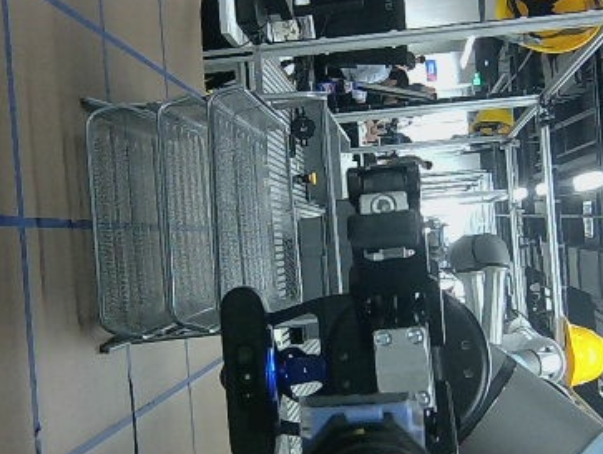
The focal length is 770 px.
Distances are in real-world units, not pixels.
Query: Calculate the distance from the point at column 223, row 90 to the point at column 93, row 100.
Result: About 16.2 cm apart.
Query: How far into the scene is the point at column 115, row 241, counting from the camera?
Result: Somewhere near 89.0 cm.
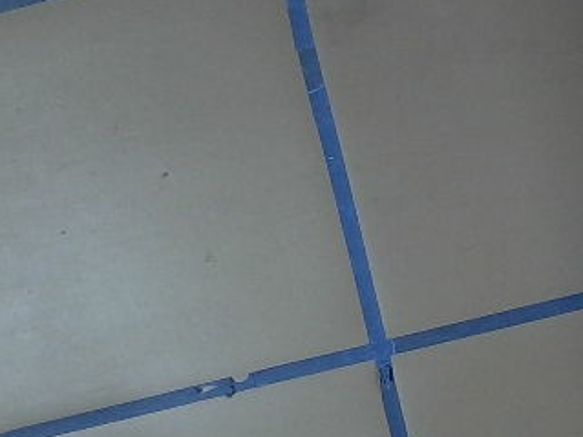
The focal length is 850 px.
Query: Calculate the distance from the point at column 105, row 6 to the point at column 110, row 180.
Result: About 9.4 cm apart.
Query: How far into the scene is the point at column 488, row 163, counting from the camera?
Result: Somewhere near 47.5 cm.
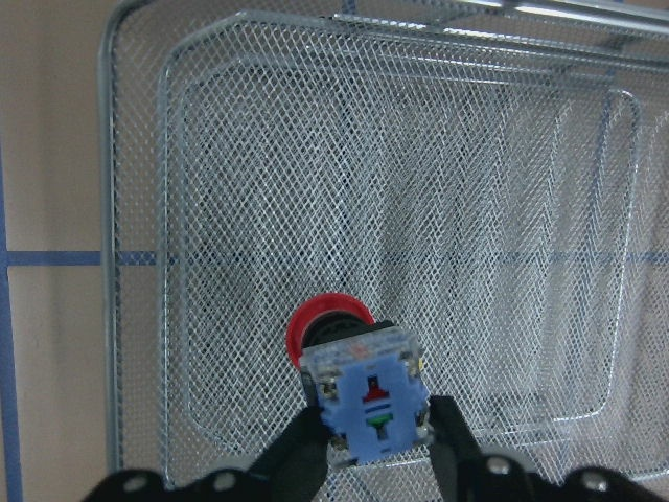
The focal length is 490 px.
Query: Calculate the distance from the point at column 404, row 126 to the point at column 608, row 286.
Result: About 19.5 cm apart.
Query: How far into the scene is the point at column 102, row 455, counting from the camera?
Result: Somewhere near 35.8 cm.
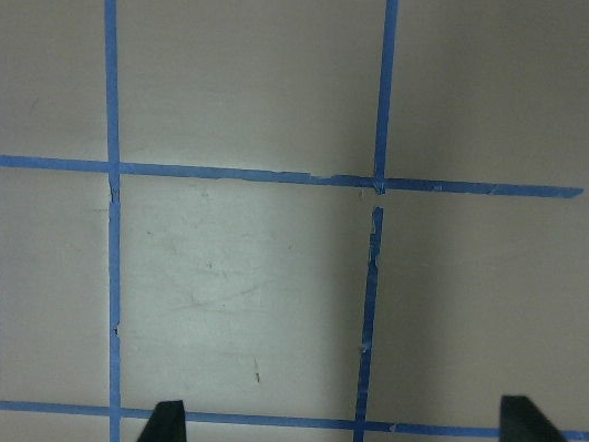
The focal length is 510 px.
Query: Calculate the distance from the point at column 226, row 276 to the point at column 301, row 108.
Result: About 17.0 cm apart.
Query: How far into the scene is the point at column 185, row 105, counting from the camera?
Result: Somewhere near 46.5 cm.
